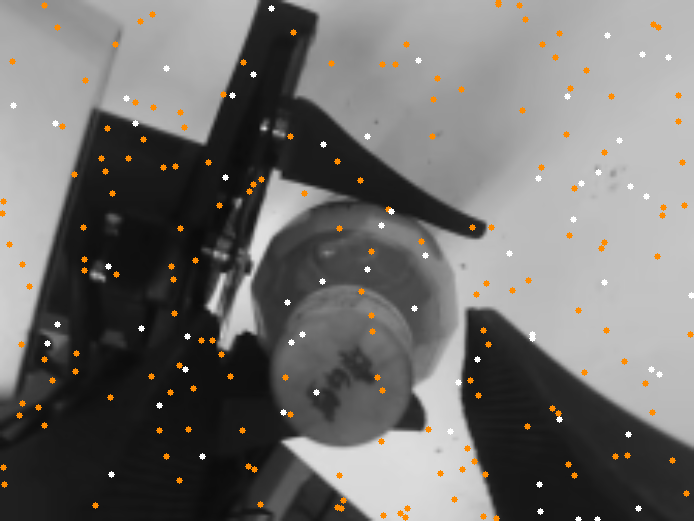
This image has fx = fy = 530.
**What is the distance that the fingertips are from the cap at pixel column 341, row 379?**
1.9 cm.

